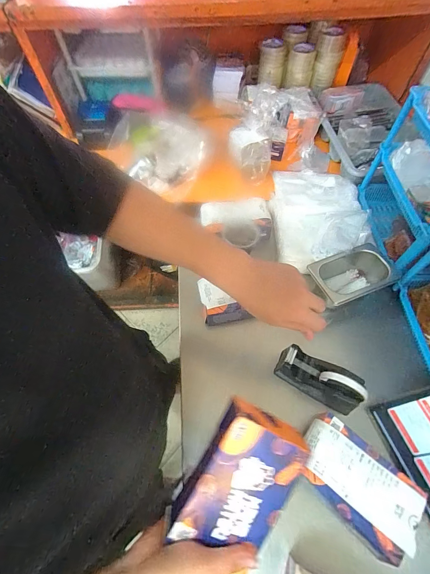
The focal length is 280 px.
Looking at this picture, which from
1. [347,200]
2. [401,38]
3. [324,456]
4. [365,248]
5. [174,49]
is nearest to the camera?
[324,456]

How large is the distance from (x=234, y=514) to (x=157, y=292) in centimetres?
132.9

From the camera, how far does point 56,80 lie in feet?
2.974

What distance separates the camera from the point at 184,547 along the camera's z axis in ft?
1.190

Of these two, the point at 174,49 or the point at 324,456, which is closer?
the point at 324,456

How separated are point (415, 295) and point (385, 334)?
11.2 cm

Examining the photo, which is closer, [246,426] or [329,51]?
[246,426]

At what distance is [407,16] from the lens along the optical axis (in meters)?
0.737

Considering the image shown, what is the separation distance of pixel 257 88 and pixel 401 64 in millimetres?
580

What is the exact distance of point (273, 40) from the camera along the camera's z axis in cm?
95.2

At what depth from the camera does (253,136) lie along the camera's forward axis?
2.537 ft

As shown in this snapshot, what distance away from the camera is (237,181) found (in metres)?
0.912

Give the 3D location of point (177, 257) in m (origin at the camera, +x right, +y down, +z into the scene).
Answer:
(-0.055, -0.046, 0.400)

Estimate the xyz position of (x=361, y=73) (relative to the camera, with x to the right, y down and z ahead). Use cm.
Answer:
(62.4, -92.0, 110.4)

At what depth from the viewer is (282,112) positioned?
0.963 m

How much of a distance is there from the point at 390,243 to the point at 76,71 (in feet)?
3.863

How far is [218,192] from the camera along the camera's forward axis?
0.966 metres

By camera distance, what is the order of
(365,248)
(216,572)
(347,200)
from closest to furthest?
(216,572) < (365,248) < (347,200)

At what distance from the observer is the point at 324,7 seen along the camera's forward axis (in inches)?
27.60

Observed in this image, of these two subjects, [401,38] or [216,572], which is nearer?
[216,572]

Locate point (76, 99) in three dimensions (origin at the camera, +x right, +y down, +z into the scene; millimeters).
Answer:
(-512, -695, 954)

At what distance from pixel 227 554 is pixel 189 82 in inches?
53.71

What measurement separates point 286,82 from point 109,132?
0.708 metres
